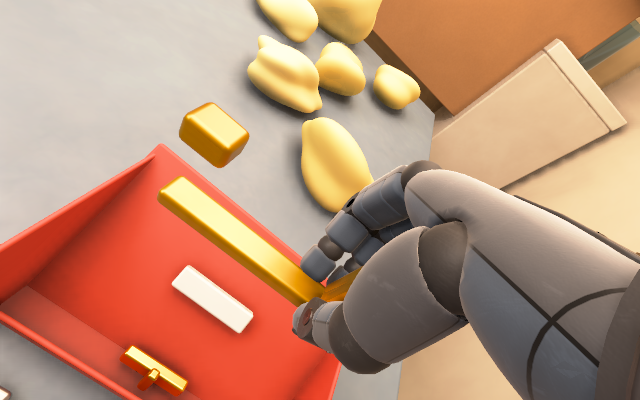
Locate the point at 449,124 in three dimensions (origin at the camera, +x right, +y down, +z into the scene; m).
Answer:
(0.704, -0.411, 1.553)

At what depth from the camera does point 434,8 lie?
1.332 metres

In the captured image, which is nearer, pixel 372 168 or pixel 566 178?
pixel 372 168

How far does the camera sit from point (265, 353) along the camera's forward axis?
1.065 feet

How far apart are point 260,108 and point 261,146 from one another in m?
0.111

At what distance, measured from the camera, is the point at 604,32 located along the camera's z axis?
1186mm

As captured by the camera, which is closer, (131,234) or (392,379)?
(131,234)

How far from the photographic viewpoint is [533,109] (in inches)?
53.98

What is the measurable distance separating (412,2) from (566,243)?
1.649 metres

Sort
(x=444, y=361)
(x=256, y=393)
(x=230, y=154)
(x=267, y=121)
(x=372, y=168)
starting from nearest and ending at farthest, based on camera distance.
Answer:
(x=230, y=154)
(x=256, y=393)
(x=267, y=121)
(x=372, y=168)
(x=444, y=361)

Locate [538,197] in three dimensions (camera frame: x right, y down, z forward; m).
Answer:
(1.087, -0.012, 1.420)

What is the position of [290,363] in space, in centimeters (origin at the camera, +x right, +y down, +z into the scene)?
(-3.4, 19.0, 33.1)

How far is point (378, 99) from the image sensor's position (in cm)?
105.3

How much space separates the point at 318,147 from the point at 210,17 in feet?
1.478

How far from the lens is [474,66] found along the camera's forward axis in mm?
1411

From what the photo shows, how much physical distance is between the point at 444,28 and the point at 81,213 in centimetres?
160.2

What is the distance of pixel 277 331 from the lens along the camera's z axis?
1.079ft

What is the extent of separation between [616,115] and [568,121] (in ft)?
0.548

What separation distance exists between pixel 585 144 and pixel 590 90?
267 mm

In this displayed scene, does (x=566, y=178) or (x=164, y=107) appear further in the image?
(x=566, y=178)

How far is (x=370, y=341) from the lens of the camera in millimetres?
79

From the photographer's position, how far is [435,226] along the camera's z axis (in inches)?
3.00

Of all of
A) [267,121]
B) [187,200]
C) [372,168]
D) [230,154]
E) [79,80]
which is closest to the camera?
[230,154]
